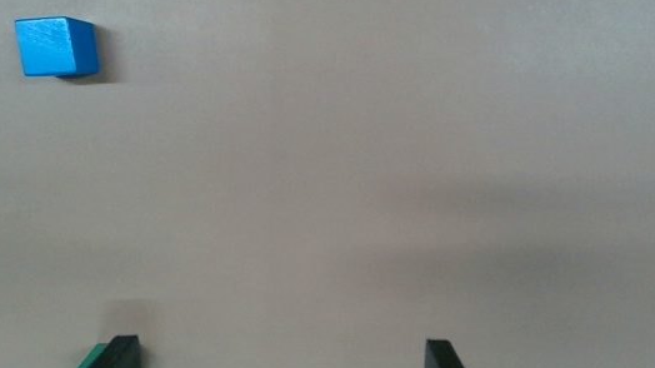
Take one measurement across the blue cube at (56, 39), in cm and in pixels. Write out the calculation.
True size ≈ 5.2 cm
Edges: (55, 16), (58, 76)
Apparent size = √((58 - 55)² + (76 - 16)²) = 60 px
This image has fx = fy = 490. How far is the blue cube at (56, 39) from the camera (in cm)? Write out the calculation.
Depth = focal length × true size / apparent size = 490 × 5.2 / 60 = 42.5 cm
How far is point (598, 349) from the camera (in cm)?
55.2
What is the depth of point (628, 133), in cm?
50.1
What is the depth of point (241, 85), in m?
0.486
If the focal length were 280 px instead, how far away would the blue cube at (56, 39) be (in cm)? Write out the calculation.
Depth = focal length × true size / apparent size = 280 × 5.2 / 60 = 24.3 cm
